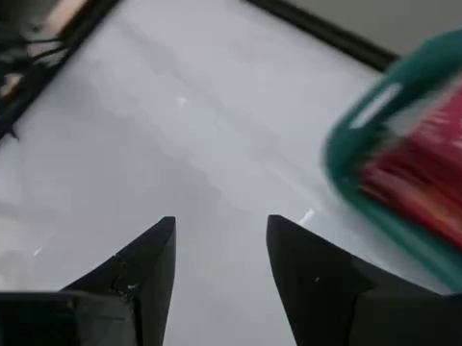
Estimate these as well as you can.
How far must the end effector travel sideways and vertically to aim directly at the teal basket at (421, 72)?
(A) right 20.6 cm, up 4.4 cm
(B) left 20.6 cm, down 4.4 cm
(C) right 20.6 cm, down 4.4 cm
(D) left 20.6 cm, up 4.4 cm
A
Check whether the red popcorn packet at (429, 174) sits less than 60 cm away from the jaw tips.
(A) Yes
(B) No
A
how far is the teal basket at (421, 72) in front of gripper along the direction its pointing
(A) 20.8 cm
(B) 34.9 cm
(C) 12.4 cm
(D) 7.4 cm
A
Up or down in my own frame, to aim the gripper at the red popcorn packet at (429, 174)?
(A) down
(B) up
A
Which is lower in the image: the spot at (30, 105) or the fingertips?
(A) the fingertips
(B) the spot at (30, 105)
A
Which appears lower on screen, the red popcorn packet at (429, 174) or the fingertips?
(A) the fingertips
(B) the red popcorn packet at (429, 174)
A
